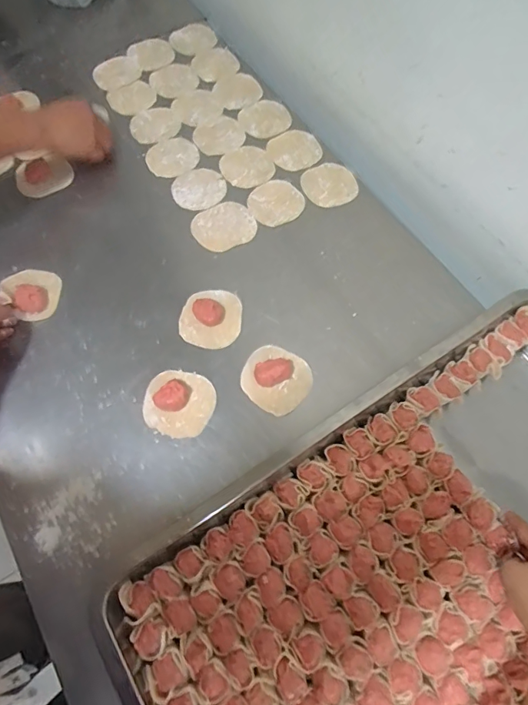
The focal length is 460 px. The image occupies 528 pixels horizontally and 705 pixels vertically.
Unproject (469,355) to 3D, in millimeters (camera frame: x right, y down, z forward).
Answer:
(235, 1, 531)

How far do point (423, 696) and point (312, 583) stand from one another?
0.123m

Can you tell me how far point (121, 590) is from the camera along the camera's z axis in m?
0.434

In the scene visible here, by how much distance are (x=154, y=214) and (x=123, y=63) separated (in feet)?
1.031

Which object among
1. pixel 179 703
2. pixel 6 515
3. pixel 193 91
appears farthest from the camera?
pixel 193 91

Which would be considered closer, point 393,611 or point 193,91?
point 393,611

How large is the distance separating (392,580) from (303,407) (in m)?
0.189

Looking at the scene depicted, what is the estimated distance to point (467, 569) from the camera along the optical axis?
0.456 meters

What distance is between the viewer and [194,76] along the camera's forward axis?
2.394 ft

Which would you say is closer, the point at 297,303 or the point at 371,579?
the point at 371,579

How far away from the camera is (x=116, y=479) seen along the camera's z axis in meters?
0.506

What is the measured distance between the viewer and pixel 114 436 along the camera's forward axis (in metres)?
0.525

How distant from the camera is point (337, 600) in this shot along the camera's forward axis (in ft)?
1.456

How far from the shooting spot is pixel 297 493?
0.473 m

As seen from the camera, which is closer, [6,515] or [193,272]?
[6,515]

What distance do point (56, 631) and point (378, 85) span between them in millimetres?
741

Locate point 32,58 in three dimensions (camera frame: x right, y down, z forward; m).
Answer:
(-0.404, -0.513, 0.762)

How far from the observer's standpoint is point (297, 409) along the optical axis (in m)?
0.536

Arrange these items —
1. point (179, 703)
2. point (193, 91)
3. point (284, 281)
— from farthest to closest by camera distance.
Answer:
point (193, 91)
point (284, 281)
point (179, 703)

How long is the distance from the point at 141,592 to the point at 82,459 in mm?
156

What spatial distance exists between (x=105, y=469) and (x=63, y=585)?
0.375 ft

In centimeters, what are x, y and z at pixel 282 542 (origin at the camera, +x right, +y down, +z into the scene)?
(1.8, 18.0, 45.5)

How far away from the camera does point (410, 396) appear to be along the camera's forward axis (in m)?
0.515
